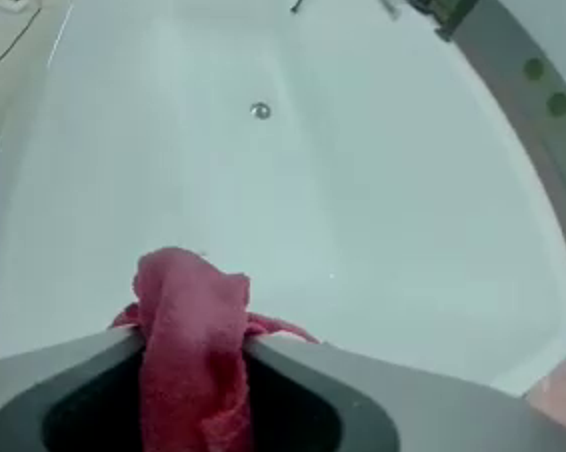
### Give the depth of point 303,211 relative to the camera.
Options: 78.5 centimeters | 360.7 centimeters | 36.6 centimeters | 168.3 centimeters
78.5 centimeters

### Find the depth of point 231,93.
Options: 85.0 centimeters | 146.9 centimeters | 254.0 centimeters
85.0 centimeters

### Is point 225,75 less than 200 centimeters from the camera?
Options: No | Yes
Yes

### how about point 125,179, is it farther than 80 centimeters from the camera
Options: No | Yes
No

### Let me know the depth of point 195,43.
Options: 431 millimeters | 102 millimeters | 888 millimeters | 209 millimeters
888 millimeters

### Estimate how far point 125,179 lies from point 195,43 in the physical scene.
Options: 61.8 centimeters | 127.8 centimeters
61.8 centimeters

